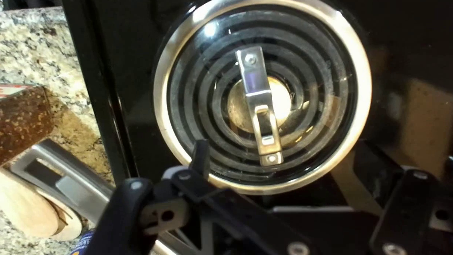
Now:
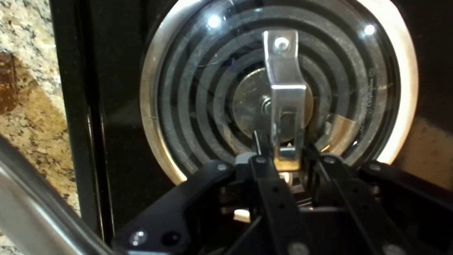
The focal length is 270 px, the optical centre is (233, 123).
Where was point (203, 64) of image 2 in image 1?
[199, 80]
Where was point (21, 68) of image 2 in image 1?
[52, 97]
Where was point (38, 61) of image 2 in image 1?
[65, 89]
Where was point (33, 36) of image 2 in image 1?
[58, 70]
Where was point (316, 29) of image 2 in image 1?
[283, 41]
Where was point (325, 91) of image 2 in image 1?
[298, 88]
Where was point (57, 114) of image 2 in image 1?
[87, 129]
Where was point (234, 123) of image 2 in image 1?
[230, 121]
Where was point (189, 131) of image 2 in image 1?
[197, 132]
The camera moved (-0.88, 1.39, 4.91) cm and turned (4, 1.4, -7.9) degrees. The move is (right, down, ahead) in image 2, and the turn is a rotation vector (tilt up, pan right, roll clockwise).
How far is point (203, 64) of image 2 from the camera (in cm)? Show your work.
Same point in image 1: (199, 80)
Lens distortion: small
Without the rotation = (199, 80) rotated by (-4, -1.4, 7.9) degrees = (198, 94)
Shift in y = 94 - 64 = 30 px
Pixels from centre = 94 - 123 = -29 px
Depth = (focal length · move down - pixels from centre · move ahead) / shift = (270 · 1.39 - (-29) · 4.91) / 30 = (375.3 - (-142.39)) / 30 = 517.69 / 30 = 17.3 cm
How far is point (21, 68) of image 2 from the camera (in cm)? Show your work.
Same point in image 1: (52, 97)
Lens distortion: small
Without the rotation = (52, 97) rotated by (-4, -1.4, 7.9) degrees = (48, 90)
Shift in x = 48 - 21 = 27 px
Pixels from centre = 48 - 233 = -185 px
Depth = (focal length · move right - pixels from centre · move ahead) / shift = (270 · (-0.88) - (-185) · 4.91) / 27 = (-237.6 - (-908.35)) / 27 = 670.75 / 27 = 24.8 cm
